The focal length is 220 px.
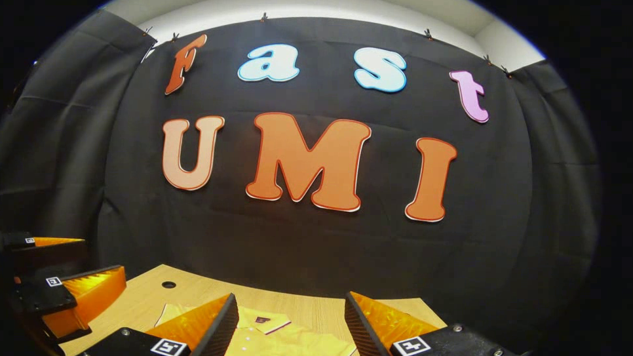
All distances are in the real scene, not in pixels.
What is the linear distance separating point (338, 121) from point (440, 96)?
1.480 ft

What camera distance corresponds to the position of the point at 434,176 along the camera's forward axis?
0.644 m

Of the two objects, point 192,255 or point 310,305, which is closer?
point 310,305

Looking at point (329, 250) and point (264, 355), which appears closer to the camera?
point (264, 355)

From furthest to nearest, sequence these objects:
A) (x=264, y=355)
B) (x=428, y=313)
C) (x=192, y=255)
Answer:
(x=192, y=255) → (x=428, y=313) → (x=264, y=355)

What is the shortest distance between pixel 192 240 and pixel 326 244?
1.593ft

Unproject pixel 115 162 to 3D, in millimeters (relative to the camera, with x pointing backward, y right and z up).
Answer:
(-534, -759, 109)

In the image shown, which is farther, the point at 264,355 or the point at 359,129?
the point at 359,129

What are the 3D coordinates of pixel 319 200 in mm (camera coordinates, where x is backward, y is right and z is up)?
(-643, 10, -79)

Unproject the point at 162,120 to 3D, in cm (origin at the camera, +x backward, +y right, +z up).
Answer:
(-65.0, -59.6, 29.1)

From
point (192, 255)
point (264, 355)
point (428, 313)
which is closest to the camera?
point (264, 355)

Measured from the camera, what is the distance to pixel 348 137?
0.646 m

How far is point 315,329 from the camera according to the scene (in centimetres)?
42.7

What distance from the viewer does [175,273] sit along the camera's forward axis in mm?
591

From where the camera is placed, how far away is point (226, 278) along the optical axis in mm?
640

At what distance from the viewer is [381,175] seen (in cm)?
64.6

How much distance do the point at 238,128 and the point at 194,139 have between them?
171 millimetres

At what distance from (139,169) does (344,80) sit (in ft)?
2.807

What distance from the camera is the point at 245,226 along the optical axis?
25.34 inches

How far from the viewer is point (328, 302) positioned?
604mm

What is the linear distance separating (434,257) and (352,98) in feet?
2.283

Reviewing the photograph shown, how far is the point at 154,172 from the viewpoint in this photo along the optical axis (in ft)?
2.142

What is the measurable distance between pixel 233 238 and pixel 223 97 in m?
0.570
